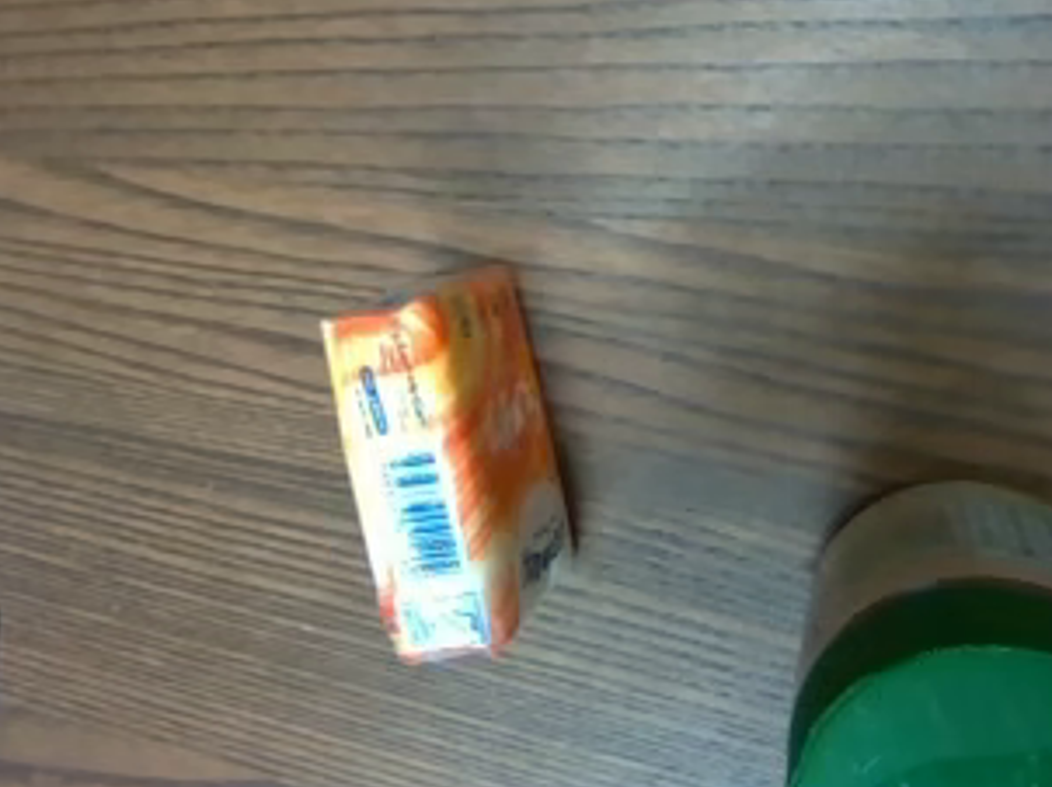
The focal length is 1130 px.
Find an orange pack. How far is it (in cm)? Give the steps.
Location: (433, 374)
Endpoints: (414, 293), (494, 654)
Size in the image = √((494 - 414)² + (654 - 293)²) = 370 px
Actual size ≈ 7.4 cm
Distance = focal length × actual size / size in the image = 1130 × 7.4 / 370 = 22.6 cm
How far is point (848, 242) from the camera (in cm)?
24.9
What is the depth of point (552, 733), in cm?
28.1
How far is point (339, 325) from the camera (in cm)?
22.8
